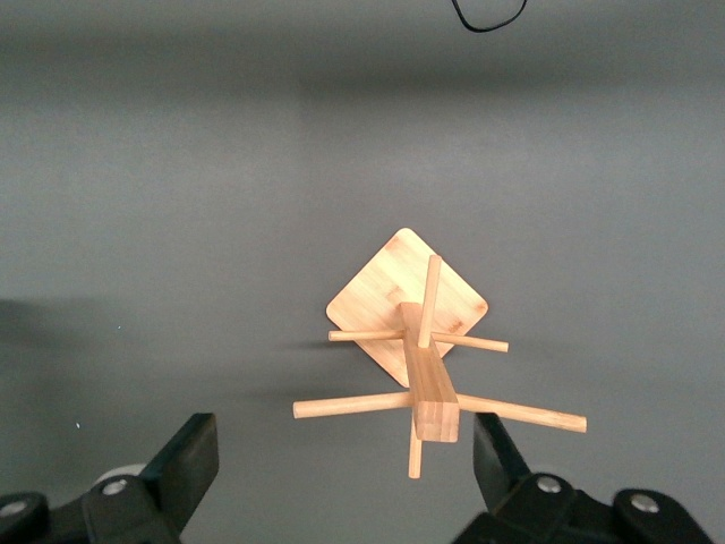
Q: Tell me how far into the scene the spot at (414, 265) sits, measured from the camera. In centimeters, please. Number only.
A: 58.3
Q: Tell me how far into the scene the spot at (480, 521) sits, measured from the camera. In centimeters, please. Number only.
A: 8.5
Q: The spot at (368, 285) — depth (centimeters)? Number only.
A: 58.7
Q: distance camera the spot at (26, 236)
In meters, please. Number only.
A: 0.606
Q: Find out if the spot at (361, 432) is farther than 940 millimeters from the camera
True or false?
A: False
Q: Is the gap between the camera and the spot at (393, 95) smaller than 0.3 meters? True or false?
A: False
